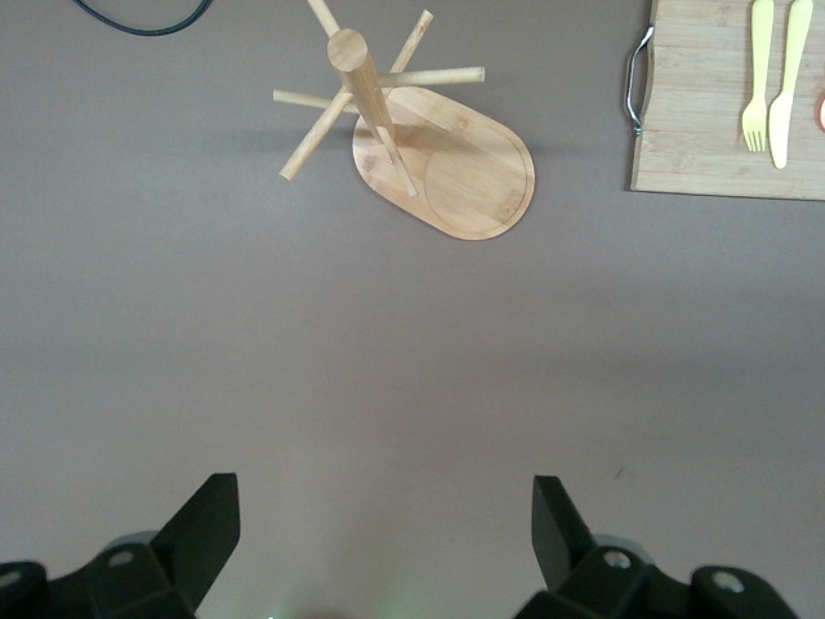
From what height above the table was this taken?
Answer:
610 mm
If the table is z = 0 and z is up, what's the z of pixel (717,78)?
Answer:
18 mm
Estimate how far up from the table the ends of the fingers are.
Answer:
460 mm
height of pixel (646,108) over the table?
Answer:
16 mm
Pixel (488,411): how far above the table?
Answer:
0 mm
